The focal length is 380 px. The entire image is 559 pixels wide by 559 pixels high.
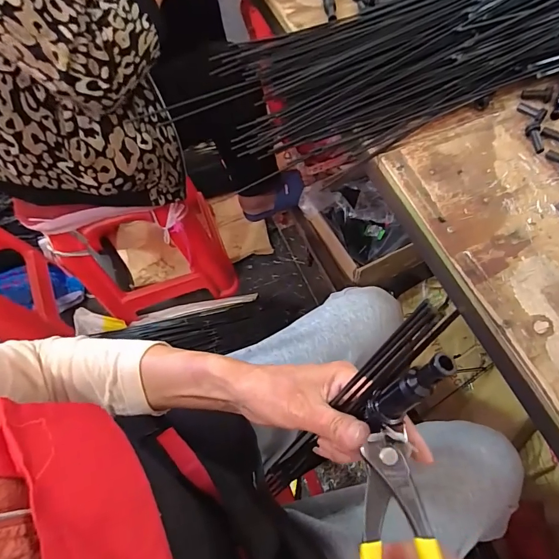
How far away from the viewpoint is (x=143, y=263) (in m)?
1.278

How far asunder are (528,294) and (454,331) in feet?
2.436

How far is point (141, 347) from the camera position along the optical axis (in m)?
0.359

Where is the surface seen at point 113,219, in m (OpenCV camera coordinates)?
(-0.350, -0.118, 0.910)

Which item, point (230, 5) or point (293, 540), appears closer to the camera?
point (293, 540)

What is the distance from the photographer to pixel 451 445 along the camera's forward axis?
1.262ft

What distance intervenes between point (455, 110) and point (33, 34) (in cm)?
53.5

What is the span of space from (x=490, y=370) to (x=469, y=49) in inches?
32.25

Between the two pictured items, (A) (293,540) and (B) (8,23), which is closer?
(A) (293,540)

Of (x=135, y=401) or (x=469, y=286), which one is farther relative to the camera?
(x=469, y=286)

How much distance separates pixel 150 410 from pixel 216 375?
9.9 cm

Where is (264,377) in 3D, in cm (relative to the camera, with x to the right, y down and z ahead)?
(-1.0, 7.6, 28.1)

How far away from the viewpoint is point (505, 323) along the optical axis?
363mm

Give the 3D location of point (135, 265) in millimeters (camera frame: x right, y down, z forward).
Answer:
(-439, -27, 1282)

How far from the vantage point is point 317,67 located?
21.29 inches

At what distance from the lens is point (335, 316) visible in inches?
18.46

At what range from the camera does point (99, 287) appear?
3.415 feet

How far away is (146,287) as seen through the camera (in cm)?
112.7

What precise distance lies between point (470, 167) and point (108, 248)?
1.156 m

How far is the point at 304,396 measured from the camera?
0.258 meters

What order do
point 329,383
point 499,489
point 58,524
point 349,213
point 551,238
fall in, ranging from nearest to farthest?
point 58,524 < point 329,383 < point 499,489 < point 551,238 < point 349,213

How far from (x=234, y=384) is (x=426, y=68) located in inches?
18.58

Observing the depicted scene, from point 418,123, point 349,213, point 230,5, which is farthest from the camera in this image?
point 230,5
